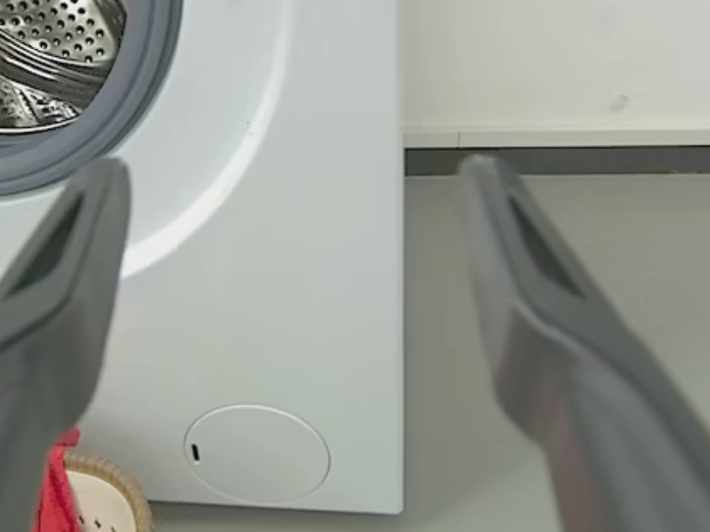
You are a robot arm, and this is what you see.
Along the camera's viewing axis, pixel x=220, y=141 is 53.0 centimetres out.
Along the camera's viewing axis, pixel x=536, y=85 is 112.4 centimetres out.
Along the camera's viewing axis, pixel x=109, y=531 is 60.9 centimetres out.
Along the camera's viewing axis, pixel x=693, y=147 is 116.0 centimetres out.
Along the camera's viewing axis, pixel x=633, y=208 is 112.2 centimetres out.
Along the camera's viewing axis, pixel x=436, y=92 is 114.1 centimetres out.
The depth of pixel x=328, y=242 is 55.3 centimetres.
